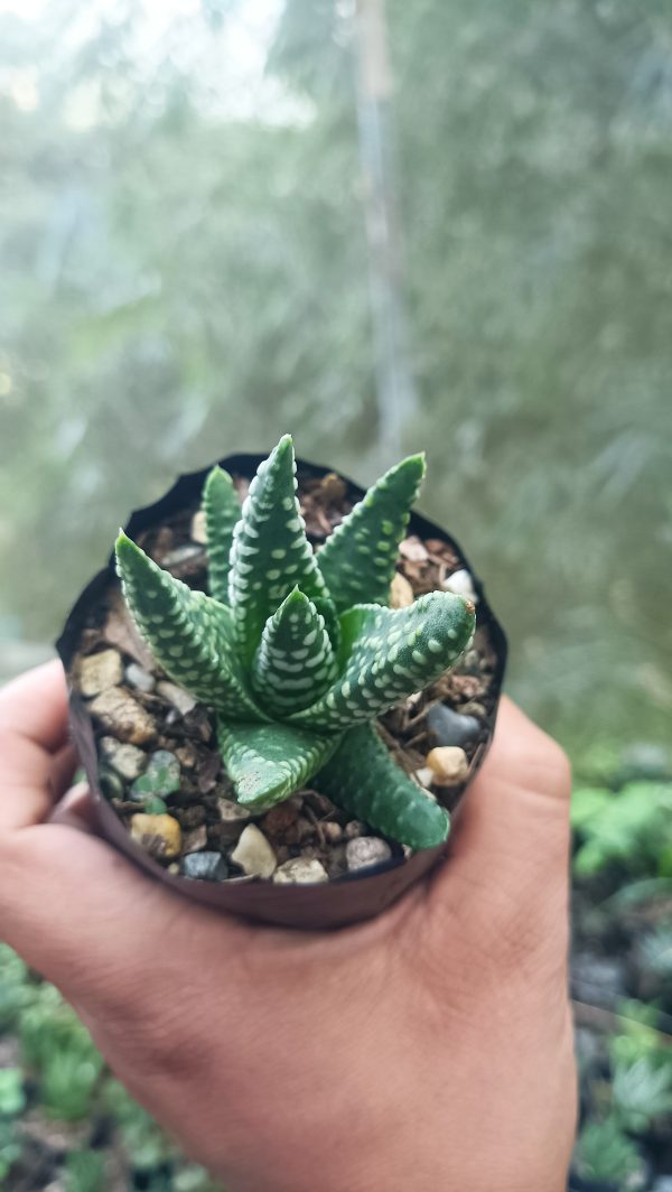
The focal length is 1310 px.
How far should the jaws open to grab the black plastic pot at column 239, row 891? Approximately 7.4cm.
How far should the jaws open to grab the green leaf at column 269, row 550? Approximately 1.3cm.
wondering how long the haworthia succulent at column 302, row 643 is 6.9cm end to end.
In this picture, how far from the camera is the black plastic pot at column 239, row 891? Approximately 21.1cm.
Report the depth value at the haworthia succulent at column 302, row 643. About 20.3cm from the camera.
